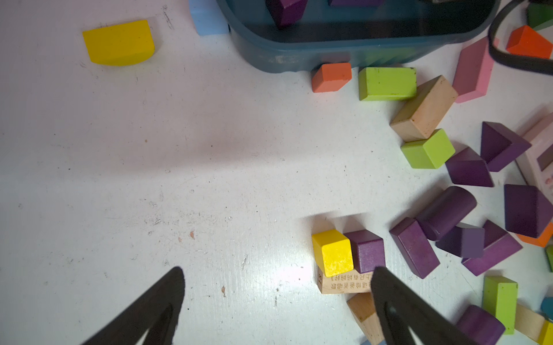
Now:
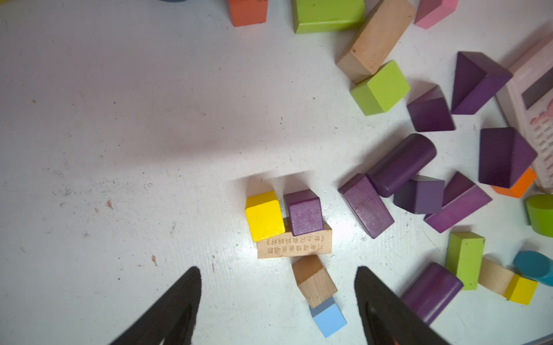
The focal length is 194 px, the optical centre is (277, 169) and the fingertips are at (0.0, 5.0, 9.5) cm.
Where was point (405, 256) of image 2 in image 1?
[446, 297]
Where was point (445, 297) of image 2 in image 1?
[489, 341]
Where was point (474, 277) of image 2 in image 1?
[511, 321]
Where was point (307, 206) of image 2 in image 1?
[373, 246]
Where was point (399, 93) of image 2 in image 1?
[447, 154]
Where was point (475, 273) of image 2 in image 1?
[512, 317]
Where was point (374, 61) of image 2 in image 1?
[428, 129]
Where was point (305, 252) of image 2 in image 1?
[363, 290]
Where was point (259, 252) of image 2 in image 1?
[323, 287]
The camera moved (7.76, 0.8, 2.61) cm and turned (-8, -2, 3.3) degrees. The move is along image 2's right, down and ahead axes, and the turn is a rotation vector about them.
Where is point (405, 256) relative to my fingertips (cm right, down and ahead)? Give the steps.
Match in image 1: (446, 297)
Lens distortion: small
Without the rotation = (446, 297) rotated by (8, 2, -3.3) degrees = (451, 255)
Shift in x = 451 - 405 = 46 px
Pixels from centre = 451 - 277 = 174 px
Depth = (focal length * move right - pixels from centre * move ahead) / shift = (194 * 7.76 - 174 * 2.61) / 46 = (1505.44 - 454.14) / 46 = 1051.3 / 46 = 22.9 cm
Right of the camera: about 15.1 cm
Down from the camera: about 9.7 cm
From the fingertips = (right, down, depth) - fingertips = (15.1, 9.7, 22.9) - (0.0, 5.0, 9.5) = (15.1, 4.7, 13.4) cm
Is that point where the fingertips would close? no
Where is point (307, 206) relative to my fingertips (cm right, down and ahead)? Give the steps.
Match in image 1: (373, 246)
Lens distortion: small
Without the rotation = (373, 246) rotated by (8, 2, -3.3) degrees = (381, 212)
Shift in x = 381 - 307 = 74 px
Pixels from centre = 381 - 277 = 104 px
Depth = (focal length * move right - pixels from centre * move ahead) / shift = (194 * 7.76 - 104 * 2.61) / 74 = (1505.44 - 271.44) / 74 = 1234 / 74 = 16.7 cm
Right of the camera: about 2.6 cm
Down from the camera: about 3.0 cm
From the fingertips = (right, down, depth) - fingertips = (2.6, 3.0, 16.7) - (0.0, 5.0, 9.5) = (2.6, -2.0, 7.2) cm
Is that point where the fingertips would close? no
